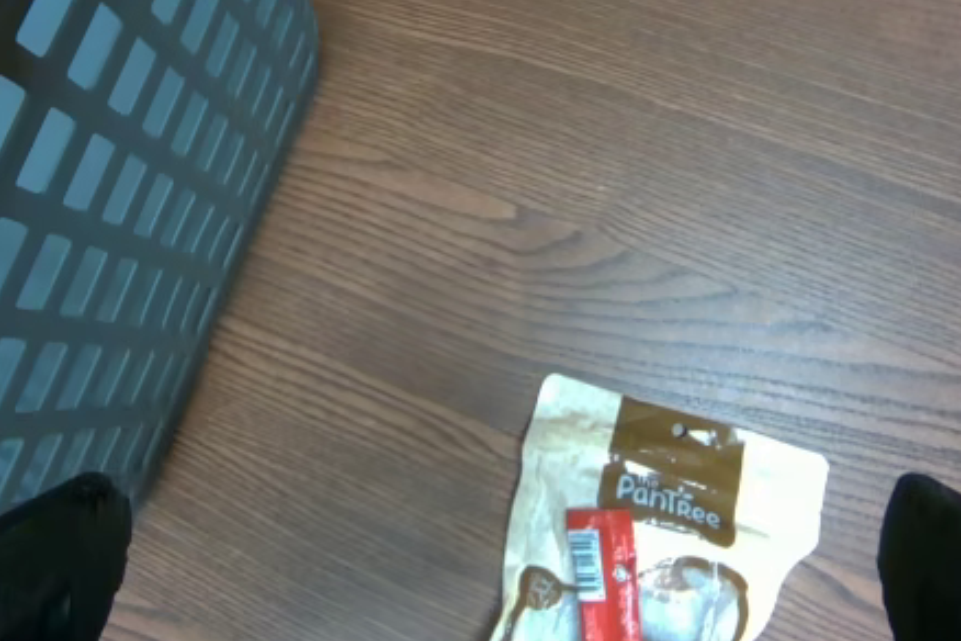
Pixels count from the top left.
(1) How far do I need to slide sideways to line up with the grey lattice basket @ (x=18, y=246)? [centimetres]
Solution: 14 cm to the left
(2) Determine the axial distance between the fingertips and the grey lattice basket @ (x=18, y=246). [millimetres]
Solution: 125 mm
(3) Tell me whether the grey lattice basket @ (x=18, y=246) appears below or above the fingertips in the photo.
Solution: above
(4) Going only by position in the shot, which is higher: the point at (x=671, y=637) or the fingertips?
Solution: the fingertips
